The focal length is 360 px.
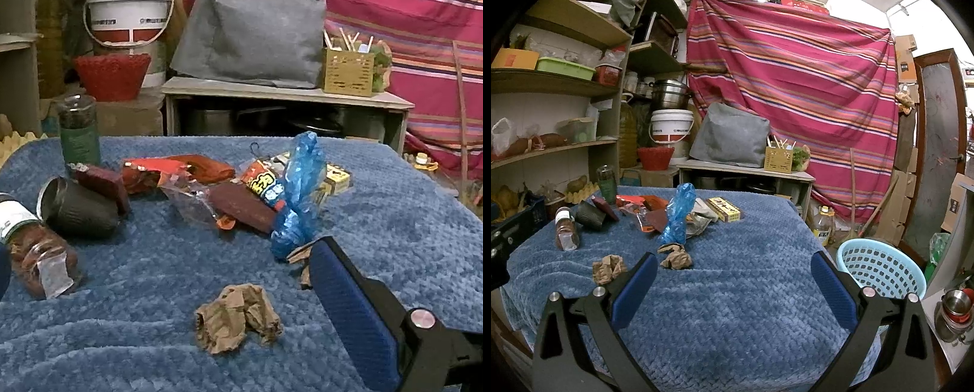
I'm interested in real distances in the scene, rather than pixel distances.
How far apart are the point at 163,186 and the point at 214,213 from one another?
0.063 meters

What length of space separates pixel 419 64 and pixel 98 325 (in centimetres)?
157.5

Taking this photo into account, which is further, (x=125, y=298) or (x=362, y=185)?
(x=362, y=185)

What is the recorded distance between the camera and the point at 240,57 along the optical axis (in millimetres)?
1063

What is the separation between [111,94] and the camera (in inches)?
36.68

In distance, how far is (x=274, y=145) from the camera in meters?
0.672

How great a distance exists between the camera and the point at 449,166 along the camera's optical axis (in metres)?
1.535

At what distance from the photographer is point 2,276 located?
0.091 metres

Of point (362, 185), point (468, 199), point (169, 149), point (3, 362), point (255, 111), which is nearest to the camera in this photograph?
point (3, 362)

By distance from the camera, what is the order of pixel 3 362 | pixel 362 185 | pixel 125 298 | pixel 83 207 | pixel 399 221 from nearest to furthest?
pixel 3 362 < pixel 125 298 < pixel 83 207 < pixel 399 221 < pixel 362 185

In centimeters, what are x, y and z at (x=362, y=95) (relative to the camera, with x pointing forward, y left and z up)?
(102.8, -37.3, 28.2)

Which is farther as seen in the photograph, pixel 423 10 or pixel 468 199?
pixel 468 199

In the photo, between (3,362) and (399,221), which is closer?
(3,362)

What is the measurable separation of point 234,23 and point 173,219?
0.787 metres

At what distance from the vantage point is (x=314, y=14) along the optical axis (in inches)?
38.70

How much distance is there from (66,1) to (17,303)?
45.41 inches

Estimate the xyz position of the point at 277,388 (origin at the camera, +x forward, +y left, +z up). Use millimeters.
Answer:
(232, -32, -135)

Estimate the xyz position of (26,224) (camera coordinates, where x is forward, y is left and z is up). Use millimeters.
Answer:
(297, 196, -32)

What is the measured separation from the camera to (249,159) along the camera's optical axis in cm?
60.9

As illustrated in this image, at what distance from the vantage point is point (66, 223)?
340 millimetres

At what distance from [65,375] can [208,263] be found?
186 millimetres

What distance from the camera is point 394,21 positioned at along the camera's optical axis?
127.7 centimetres

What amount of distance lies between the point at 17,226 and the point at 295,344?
264 mm
